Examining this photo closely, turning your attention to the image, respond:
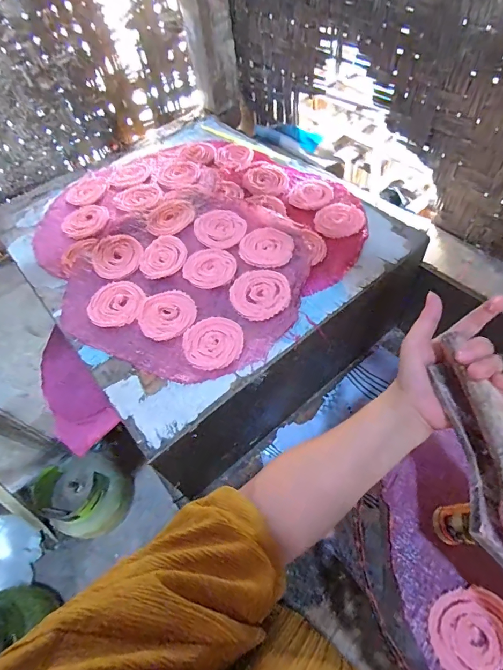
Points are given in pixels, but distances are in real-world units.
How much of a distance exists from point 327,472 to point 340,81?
114.8cm

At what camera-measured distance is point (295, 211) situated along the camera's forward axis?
2.095 ft

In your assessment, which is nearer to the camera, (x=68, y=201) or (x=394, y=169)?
(x=68, y=201)

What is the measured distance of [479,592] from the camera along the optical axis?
34.3 centimetres

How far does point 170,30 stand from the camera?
912 millimetres

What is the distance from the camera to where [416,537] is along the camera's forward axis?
0.38m

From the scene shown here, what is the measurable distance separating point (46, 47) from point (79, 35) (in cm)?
7.8

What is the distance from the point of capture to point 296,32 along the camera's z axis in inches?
31.70

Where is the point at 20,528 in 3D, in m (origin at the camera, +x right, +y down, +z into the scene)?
(-0.809, 0.678, 1.294)

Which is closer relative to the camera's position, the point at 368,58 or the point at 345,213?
the point at 345,213

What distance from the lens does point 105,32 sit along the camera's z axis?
850mm

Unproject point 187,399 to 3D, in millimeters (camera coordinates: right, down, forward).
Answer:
(-80, 80, 460)

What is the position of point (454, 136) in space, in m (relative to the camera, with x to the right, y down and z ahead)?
(0.367, -0.359, 0.668)

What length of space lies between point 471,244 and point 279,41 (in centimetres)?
63.5

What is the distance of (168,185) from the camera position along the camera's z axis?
2.294 ft

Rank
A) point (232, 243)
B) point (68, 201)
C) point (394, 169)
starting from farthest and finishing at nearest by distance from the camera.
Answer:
point (394, 169), point (68, 201), point (232, 243)

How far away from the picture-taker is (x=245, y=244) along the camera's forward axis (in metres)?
0.59

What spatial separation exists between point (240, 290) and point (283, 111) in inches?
27.35

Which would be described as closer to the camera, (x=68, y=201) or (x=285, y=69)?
(x=68, y=201)

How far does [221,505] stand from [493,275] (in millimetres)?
672

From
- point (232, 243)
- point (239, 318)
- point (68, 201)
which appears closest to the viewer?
point (239, 318)

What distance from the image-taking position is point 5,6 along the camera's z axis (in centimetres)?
73.4

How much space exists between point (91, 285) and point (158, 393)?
22.8cm
